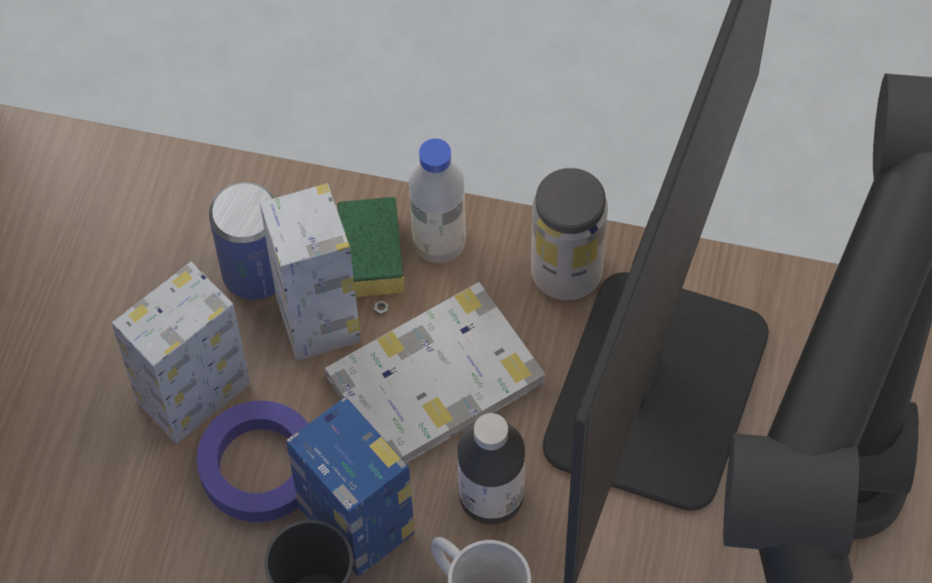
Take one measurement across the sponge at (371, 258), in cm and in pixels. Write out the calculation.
Physical size ≈ 9.6 cm
Endpoints: (366, 199), (375, 294)
Size in pixels = √((375 − 366)² + (294 − 199)²) = 95 px
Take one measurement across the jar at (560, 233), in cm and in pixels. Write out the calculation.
Physical size ≈ 6.9 cm
Endpoints: (531, 232), (605, 235)
Size in pixels = √((605 − 531)² + (235 − 232)²) = 74 px
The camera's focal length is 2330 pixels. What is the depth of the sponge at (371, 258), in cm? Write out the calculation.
Depth = focal length × physical size / size in pixels = 2330 × 9.6 / 95 = 235.5 cm
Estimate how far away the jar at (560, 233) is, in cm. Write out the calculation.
Depth = focal length × physical size / size in pixels = 2330 × 6.9 / 74 = 217.3 cm
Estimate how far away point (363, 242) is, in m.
2.264
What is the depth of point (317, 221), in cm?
210.1
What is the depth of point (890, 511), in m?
2.127
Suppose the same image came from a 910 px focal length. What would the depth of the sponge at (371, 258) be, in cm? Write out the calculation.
Depth = focal length × physical size / size in pixels = 910 × 9.6 / 95 = 92.0 cm
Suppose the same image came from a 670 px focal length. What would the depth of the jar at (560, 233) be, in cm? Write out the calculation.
Depth = focal length × physical size / size in pixels = 670 × 6.9 / 74 = 62.5 cm
